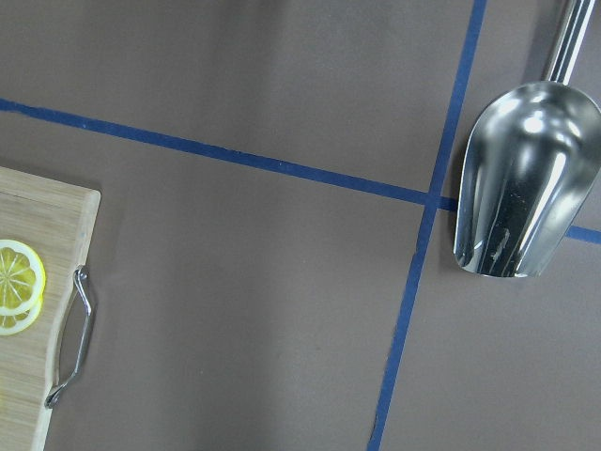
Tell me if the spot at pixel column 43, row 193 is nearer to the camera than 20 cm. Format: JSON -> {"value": false}
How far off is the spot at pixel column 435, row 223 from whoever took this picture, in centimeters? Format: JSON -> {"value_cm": 35.0}
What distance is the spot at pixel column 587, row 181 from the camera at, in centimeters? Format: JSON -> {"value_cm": 31.8}
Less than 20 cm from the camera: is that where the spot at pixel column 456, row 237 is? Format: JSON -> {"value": false}
